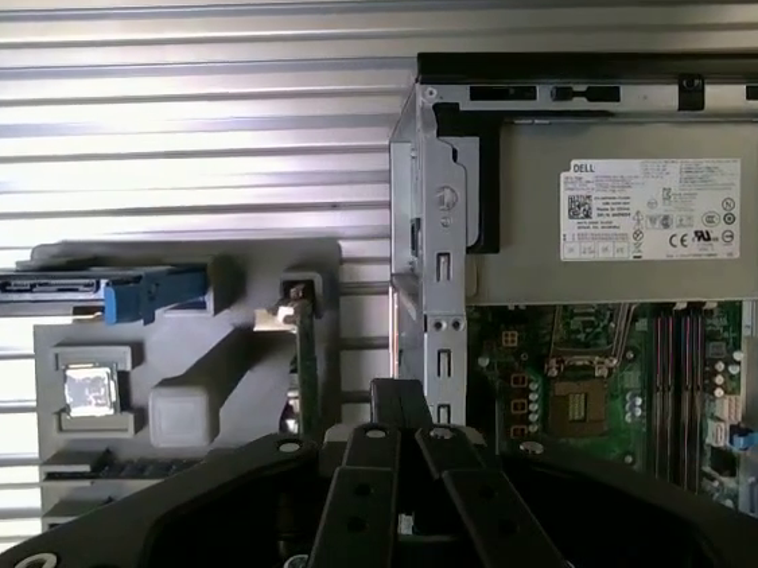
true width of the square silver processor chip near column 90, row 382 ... 0.035 m
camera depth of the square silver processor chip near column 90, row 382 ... 0.362 m
